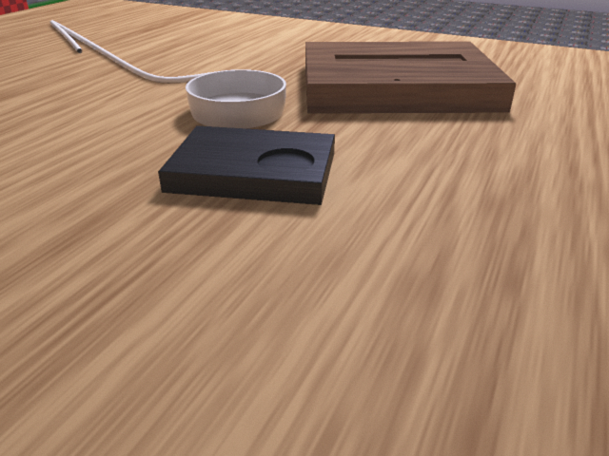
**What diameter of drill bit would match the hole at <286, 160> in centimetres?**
3.5 cm.

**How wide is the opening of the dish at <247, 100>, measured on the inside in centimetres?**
7.5 cm.

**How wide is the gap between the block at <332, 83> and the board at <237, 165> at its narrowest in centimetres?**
7.2 cm.

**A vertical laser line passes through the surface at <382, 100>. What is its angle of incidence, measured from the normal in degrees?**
90 deg.

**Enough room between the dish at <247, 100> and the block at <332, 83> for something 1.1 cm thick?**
Yes.

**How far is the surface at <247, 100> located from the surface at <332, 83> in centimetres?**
7.2 cm.

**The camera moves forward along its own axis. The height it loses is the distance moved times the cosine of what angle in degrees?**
57 deg.

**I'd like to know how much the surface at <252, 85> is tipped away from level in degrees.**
83 deg.

